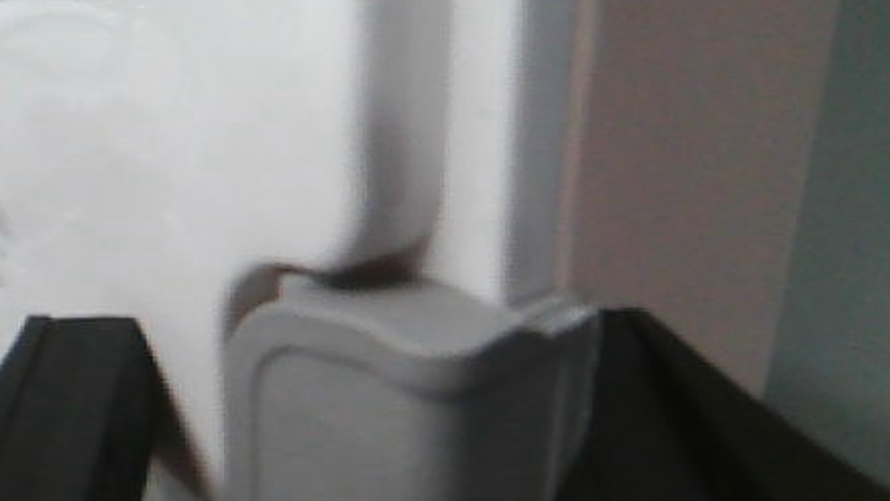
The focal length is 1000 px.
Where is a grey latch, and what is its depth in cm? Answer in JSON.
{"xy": [408, 418], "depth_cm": 8.1}
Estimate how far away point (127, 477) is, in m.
0.099
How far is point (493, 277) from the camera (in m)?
0.087
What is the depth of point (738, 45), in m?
0.099
